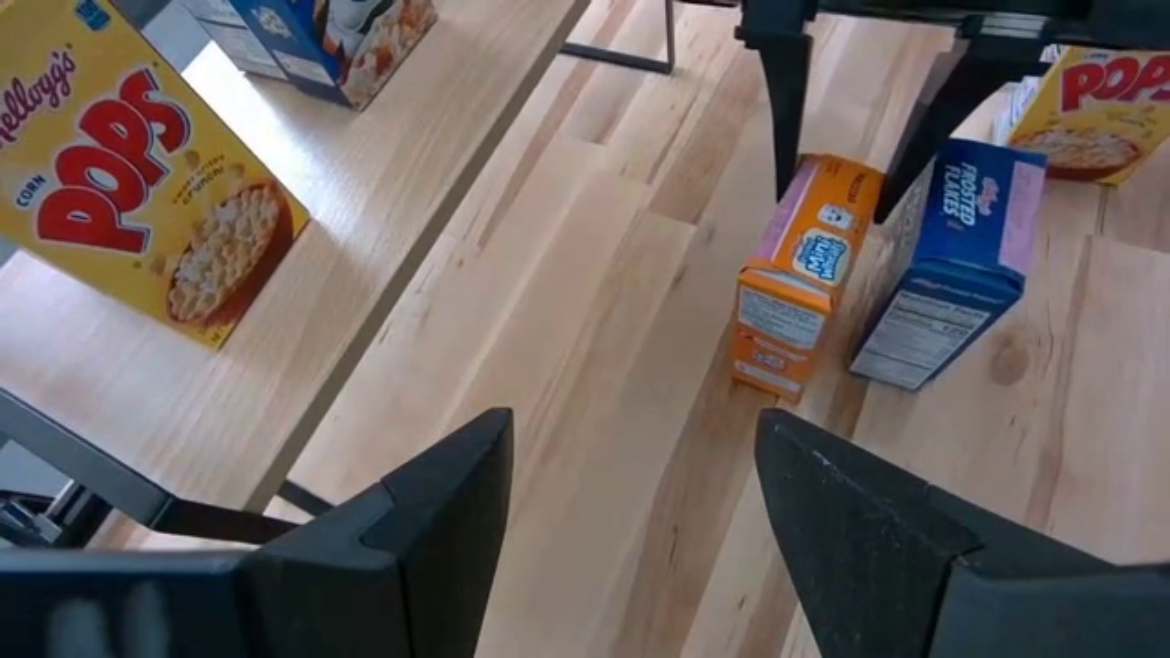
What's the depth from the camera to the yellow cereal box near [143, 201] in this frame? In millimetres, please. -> 198
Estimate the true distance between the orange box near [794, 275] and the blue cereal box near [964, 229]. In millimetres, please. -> 70
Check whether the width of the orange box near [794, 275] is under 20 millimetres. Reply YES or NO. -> NO
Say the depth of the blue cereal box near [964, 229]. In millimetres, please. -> 236
